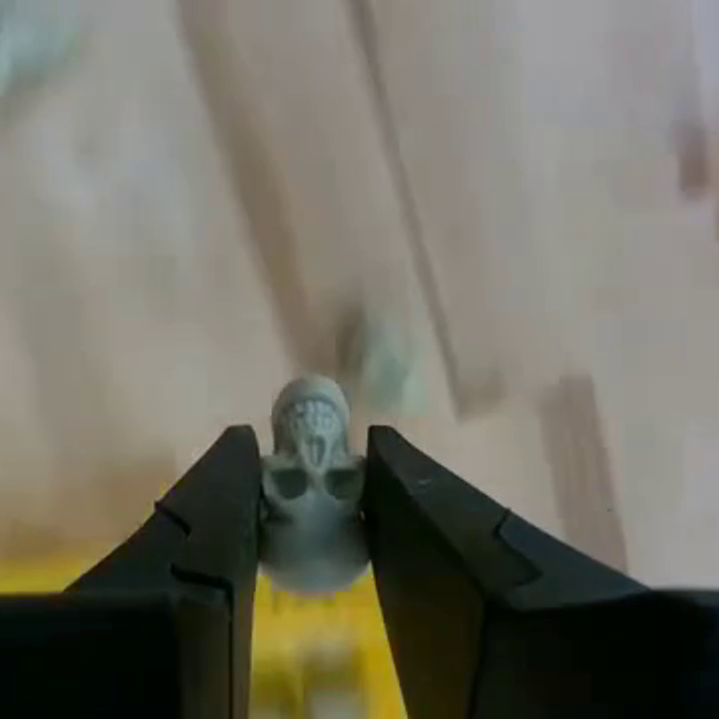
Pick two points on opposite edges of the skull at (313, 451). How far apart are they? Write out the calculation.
Real size: about 3.4 cm
Endpoints: (313, 376), (313, 592)
Size in the image = 592 - 376 = 216 px
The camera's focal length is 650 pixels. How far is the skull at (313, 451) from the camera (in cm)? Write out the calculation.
Depth = focal length * real size / size in the image = 650 * 3.4 / 216 = 10.2 cm
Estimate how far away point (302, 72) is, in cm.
17.3
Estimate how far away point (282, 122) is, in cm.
17.6
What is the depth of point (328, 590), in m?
0.105
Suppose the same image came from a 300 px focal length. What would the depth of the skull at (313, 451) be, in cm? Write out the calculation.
Depth = focal length * real size / size in the image = 300 * 3.4 / 216 = 4.7 cm
